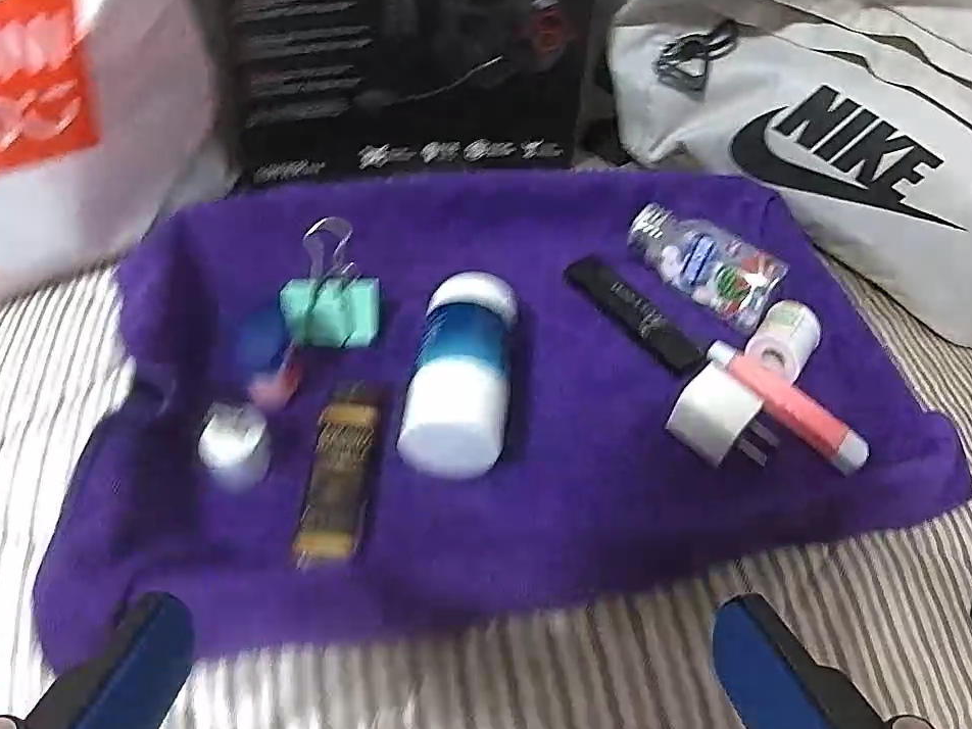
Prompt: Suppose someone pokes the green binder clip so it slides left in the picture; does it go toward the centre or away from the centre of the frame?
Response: Away from the centre.

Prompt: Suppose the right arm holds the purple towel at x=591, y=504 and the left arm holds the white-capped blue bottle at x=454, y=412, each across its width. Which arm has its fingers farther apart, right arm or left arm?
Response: Right arm.

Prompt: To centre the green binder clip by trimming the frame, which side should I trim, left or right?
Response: Right.

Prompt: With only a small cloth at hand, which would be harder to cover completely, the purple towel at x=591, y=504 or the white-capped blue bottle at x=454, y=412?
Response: The purple towel.

